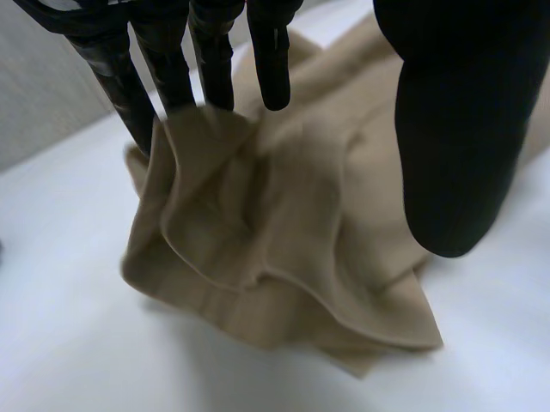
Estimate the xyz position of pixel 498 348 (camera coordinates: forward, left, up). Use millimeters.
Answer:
(227, -151, -95)

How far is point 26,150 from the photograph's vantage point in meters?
0.607

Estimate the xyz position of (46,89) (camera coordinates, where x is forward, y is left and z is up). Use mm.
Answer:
(600, 411, 215)

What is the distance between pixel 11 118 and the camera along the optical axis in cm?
58.1

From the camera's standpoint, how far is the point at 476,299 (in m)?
0.253

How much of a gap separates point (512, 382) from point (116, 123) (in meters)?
0.667

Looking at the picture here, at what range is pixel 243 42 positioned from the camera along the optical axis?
32.08 inches

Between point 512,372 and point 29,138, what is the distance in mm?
751

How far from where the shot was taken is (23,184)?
0.510 m

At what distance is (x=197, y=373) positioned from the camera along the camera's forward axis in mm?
246

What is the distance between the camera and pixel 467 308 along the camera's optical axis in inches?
9.81

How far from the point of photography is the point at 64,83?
613mm

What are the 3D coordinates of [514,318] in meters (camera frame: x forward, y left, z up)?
(0.238, -0.170, -0.078)

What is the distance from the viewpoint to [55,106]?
0.615 metres
